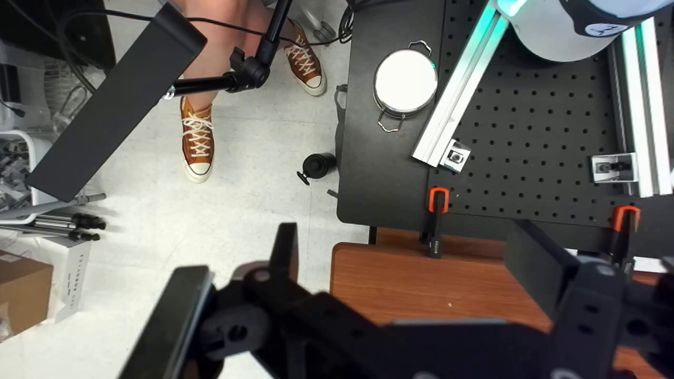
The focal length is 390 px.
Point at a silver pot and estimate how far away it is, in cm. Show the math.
Position in the image: (406, 75)
Edges: (373, 90), (437, 82)
Span in the image = √((437 - 373)² + (90 - 82)²) = 64 px
Physical span ≈ 8.5 cm
Distance from the camera = focal length × physical span / span in the image = 390 × 8.5 / 64 = 51.8 cm
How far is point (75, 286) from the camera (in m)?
1.635
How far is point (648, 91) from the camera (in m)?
0.525
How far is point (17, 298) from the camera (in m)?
1.426
